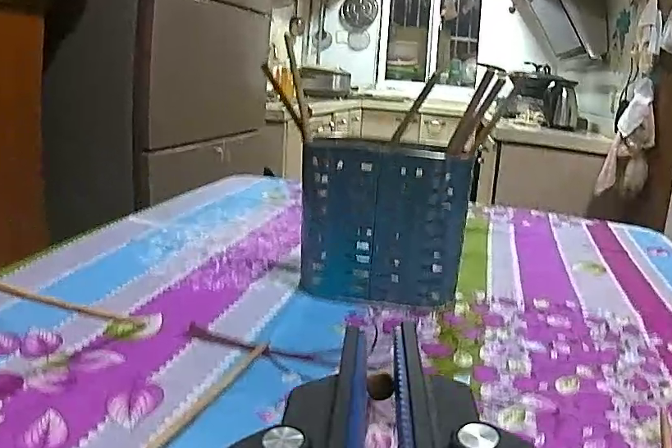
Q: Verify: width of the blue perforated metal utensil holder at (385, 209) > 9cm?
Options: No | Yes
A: Yes
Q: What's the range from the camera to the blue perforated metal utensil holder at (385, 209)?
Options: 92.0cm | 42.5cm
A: 42.5cm
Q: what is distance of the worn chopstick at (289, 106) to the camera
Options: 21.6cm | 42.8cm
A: 42.8cm
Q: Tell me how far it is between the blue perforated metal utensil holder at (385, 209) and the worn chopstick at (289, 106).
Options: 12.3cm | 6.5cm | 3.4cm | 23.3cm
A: 12.3cm
